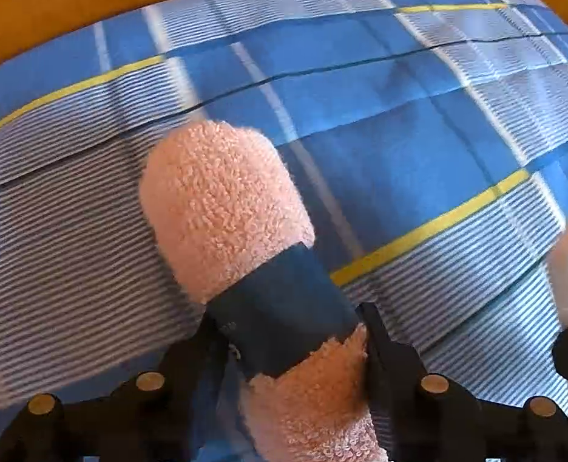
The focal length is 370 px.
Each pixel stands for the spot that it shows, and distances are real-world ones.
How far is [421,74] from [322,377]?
20.2 centimetres

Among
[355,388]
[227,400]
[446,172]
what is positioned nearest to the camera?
[355,388]

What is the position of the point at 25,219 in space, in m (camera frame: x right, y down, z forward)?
(-0.126, -0.004, 0.150)

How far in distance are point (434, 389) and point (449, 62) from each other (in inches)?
9.19

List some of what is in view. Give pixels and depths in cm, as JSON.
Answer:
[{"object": "blue plaid bedcover", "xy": [415, 129], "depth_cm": 19.7}, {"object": "rolled pink towel", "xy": [233, 214], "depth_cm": 10.8}]

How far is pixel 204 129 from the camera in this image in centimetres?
11.7

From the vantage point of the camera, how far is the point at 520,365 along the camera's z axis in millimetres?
150

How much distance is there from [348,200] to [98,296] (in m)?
0.124

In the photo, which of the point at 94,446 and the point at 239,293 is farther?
the point at 239,293

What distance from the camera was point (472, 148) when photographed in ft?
0.649

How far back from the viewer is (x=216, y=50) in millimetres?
204

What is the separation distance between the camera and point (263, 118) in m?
0.191

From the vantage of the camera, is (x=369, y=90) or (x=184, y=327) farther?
(x=369, y=90)

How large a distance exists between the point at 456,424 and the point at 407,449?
0.44 inches

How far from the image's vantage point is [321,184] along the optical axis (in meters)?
0.181

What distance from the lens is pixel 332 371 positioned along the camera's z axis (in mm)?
99

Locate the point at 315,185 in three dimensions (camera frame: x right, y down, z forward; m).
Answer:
(0.015, -0.022, 0.180)

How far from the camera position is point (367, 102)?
20.1 cm
